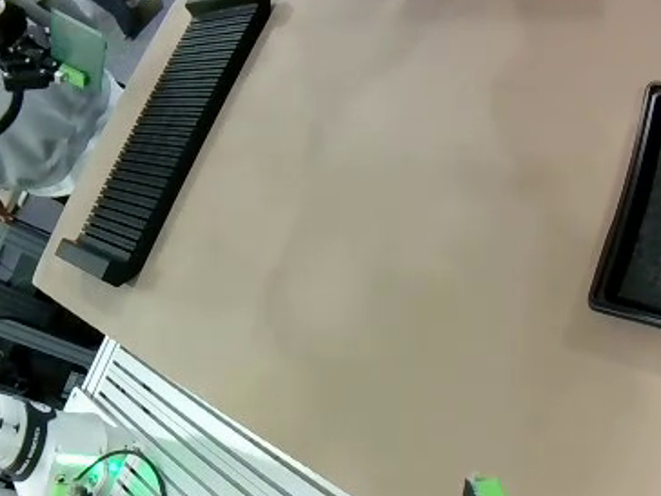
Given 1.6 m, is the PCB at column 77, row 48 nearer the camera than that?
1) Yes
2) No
1) Yes
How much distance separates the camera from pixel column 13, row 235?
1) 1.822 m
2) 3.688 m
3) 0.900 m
1) 1.822 m
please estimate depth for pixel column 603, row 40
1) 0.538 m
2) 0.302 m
1) 0.538 m
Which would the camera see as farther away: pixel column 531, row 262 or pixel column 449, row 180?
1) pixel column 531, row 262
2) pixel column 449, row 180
2) pixel column 449, row 180
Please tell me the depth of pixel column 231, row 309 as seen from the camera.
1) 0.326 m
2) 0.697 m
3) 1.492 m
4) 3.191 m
2) 0.697 m
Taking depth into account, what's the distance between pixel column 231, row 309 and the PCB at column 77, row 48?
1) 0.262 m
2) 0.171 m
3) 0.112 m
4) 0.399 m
4) 0.399 m
